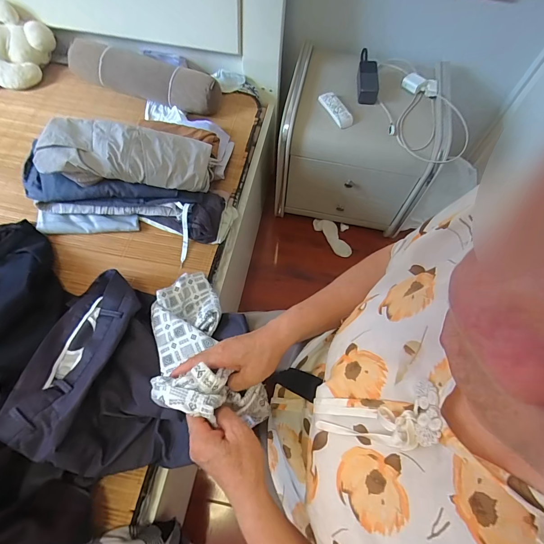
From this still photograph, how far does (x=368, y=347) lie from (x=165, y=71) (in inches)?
38.35

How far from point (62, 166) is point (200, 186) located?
0.954ft

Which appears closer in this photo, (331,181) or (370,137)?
(370,137)

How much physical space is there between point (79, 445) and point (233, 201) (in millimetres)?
628

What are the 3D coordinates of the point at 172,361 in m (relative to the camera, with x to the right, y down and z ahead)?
(-0.189, 0.171, 0.630)

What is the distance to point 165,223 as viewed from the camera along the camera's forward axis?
2.731ft

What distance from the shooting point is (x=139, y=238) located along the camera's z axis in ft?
2.72

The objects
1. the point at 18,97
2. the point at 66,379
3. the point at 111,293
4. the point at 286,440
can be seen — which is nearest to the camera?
the point at 286,440

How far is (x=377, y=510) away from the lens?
0.861 ft

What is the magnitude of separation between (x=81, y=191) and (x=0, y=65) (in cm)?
63.4

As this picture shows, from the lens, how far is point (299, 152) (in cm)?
101.7

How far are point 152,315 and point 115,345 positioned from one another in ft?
0.29

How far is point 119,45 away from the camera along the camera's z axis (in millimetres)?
1077

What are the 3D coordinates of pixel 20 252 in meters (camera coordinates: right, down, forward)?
(-0.567, -0.044, 0.744)

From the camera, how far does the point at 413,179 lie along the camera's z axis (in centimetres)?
103.1

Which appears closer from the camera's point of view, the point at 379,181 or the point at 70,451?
the point at 70,451

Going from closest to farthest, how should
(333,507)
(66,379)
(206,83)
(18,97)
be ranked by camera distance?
(333,507) → (66,379) → (206,83) → (18,97)

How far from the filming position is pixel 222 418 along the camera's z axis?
37.5 centimetres

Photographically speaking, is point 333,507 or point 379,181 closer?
point 333,507

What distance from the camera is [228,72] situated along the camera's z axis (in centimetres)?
106.1

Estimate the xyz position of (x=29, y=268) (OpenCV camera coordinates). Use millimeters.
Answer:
(-508, -8, 694)

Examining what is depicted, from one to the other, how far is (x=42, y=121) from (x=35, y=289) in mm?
633

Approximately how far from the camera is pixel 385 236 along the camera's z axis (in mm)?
1311
